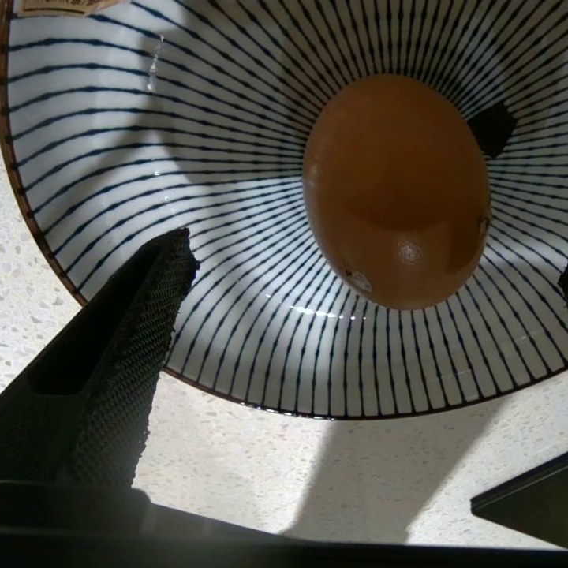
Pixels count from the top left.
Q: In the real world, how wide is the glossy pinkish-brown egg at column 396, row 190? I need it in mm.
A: 41 mm
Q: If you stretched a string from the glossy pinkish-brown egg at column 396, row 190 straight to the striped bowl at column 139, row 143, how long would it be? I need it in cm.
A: 7 cm
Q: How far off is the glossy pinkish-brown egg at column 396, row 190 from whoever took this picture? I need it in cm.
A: 10 cm
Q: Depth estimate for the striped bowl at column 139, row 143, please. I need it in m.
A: 0.13 m
